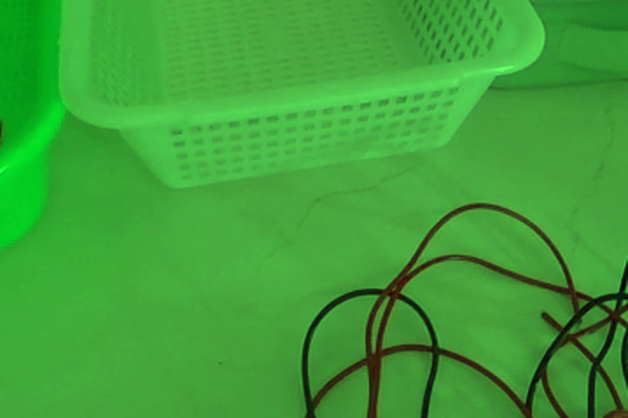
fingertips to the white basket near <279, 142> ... 29.2 cm
